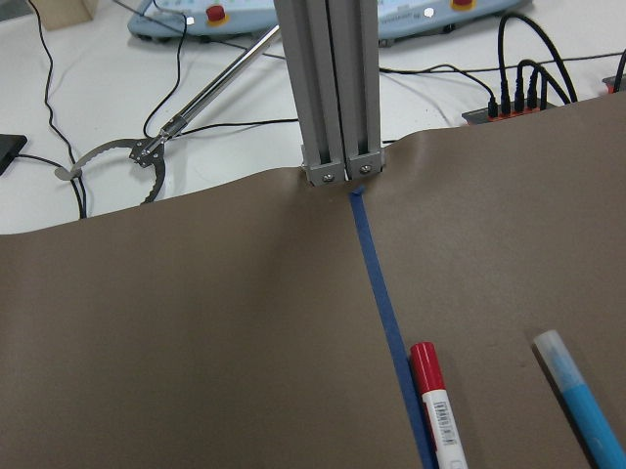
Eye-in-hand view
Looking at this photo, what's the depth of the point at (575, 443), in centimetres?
26.2
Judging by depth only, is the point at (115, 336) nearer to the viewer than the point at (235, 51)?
yes
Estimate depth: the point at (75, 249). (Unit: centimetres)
40.2
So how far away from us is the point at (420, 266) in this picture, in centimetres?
34.2
